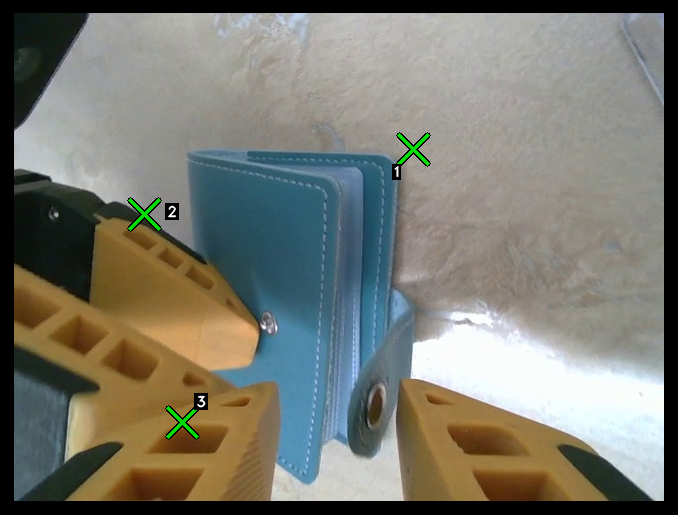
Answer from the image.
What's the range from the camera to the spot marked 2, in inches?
Estimated at 7.4 inches.
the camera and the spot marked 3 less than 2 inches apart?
nope
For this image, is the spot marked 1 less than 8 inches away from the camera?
yep
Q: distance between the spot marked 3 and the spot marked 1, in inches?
~3.5 inches
